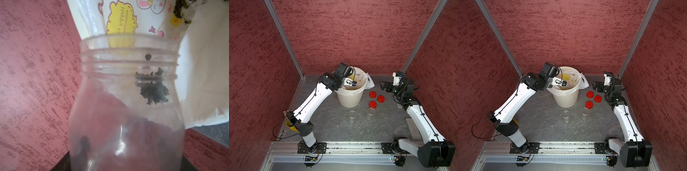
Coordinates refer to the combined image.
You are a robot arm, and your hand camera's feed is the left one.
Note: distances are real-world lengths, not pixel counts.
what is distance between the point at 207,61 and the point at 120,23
17.1 centimeters.

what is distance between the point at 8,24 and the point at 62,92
24.5 centimeters.

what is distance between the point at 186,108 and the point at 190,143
56.5 centimeters.

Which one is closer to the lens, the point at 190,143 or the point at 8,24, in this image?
The point at 8,24.

